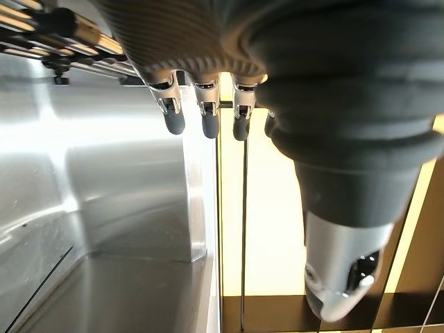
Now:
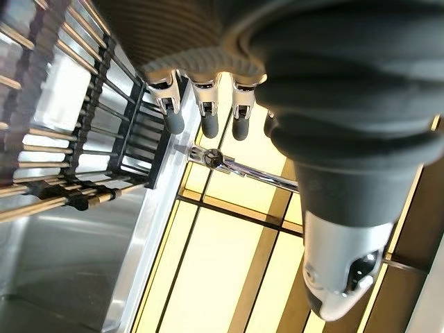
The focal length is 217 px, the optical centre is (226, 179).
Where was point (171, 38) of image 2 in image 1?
on the gripper
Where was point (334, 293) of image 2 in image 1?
on the gripper
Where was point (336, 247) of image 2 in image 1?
on the gripper
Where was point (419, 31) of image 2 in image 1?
on the gripper
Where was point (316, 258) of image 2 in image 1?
on the gripper
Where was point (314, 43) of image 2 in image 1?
on the gripper
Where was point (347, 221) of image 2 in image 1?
on the gripper
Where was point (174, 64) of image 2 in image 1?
on the gripper
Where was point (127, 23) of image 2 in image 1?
on the gripper
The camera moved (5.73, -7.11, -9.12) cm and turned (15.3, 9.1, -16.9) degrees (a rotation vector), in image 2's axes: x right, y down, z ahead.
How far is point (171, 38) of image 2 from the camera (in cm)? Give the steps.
Match in image 1: it moves with the camera, so can't triangulate
Depth by eye: about 6.8 cm
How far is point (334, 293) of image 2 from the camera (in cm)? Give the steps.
Match in image 1: it moves with the camera, so can't triangulate
Depth by eye: about 7.0 cm
